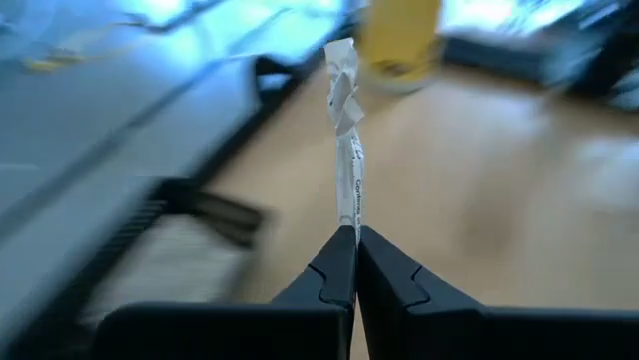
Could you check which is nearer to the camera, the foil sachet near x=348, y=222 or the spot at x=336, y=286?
spot at x=336, y=286

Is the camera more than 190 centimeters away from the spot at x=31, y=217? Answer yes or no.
No.

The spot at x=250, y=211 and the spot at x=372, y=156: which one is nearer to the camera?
spot at x=250, y=211

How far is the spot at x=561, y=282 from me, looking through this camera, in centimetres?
26.3

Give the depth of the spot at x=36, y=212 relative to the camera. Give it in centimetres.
115.1

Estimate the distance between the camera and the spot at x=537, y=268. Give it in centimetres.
27.1

